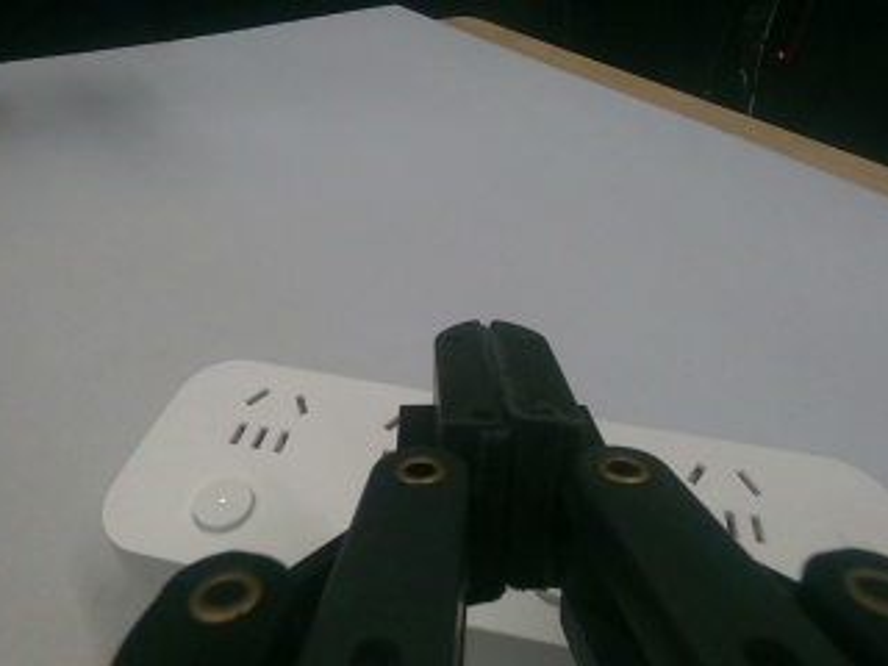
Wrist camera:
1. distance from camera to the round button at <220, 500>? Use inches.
About 6.0 in
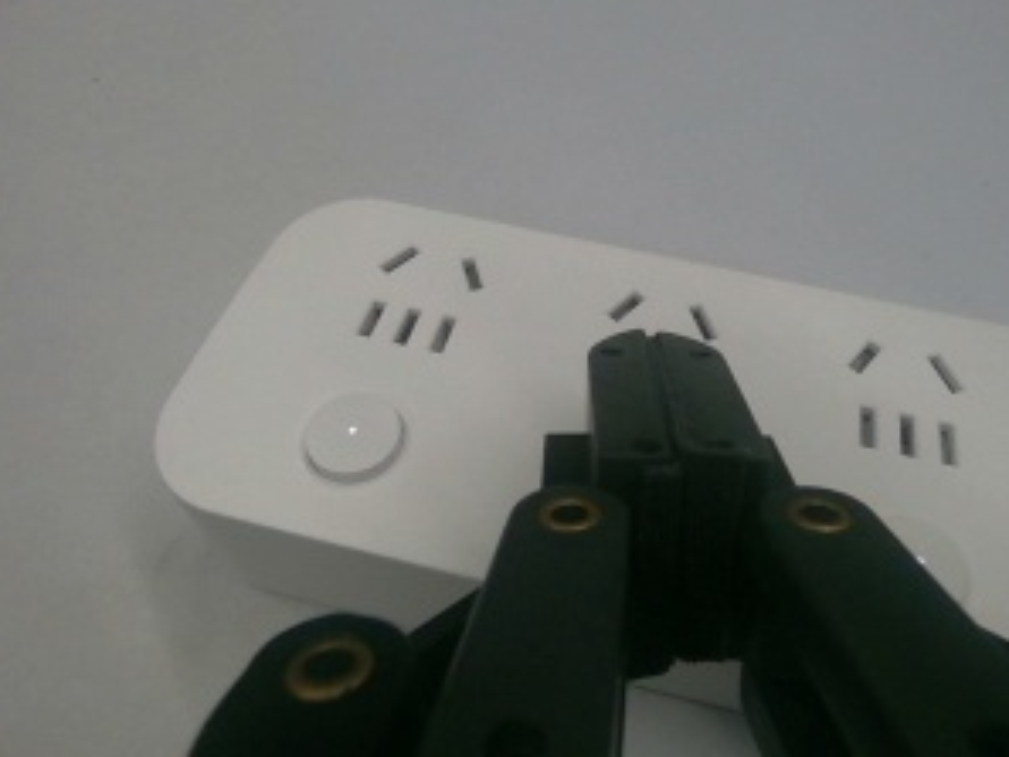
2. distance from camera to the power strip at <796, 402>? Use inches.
About 4.8 in
